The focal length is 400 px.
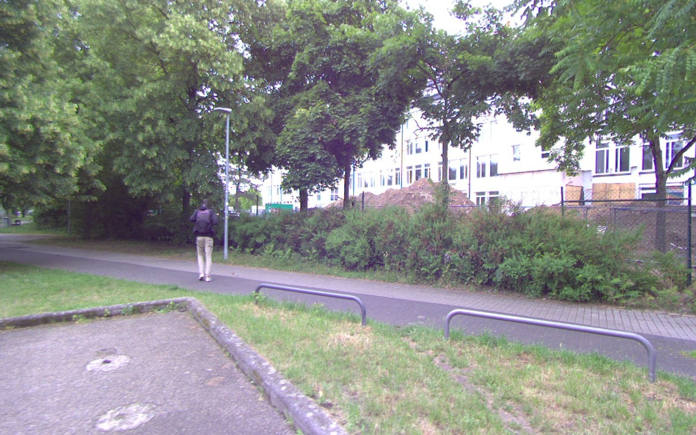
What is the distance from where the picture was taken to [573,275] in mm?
7511

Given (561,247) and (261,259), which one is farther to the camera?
(261,259)

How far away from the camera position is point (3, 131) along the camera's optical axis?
9109mm

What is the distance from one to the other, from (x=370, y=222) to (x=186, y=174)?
721 cm

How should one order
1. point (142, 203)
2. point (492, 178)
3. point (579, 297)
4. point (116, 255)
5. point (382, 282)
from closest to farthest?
point (579, 297) < point (382, 282) < point (116, 255) < point (142, 203) < point (492, 178)

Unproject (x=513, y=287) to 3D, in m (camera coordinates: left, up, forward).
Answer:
(-3.34, -1.36, 8.15)

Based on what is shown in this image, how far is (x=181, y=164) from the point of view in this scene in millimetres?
14309

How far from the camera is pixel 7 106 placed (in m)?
9.07

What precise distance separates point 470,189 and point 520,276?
1734 inches

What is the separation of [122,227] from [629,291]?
2229cm

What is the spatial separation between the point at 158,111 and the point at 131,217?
448 inches

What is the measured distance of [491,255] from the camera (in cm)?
842

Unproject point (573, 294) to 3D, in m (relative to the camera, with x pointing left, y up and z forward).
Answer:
(-4.11, -1.36, 7.41)

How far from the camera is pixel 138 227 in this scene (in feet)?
75.8

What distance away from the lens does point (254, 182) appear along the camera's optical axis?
224 feet

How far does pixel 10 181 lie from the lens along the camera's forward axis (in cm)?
963

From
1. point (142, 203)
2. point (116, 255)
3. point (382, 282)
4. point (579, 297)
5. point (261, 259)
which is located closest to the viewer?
point (579, 297)

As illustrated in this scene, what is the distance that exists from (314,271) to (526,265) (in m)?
4.87

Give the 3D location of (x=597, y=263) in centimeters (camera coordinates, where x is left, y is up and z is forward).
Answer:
(-470, -83, 765)

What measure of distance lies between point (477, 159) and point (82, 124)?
44.5 m

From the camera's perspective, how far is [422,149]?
2275 inches

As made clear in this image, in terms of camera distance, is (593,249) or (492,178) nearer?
(593,249)

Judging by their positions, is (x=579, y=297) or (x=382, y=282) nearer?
(x=579, y=297)
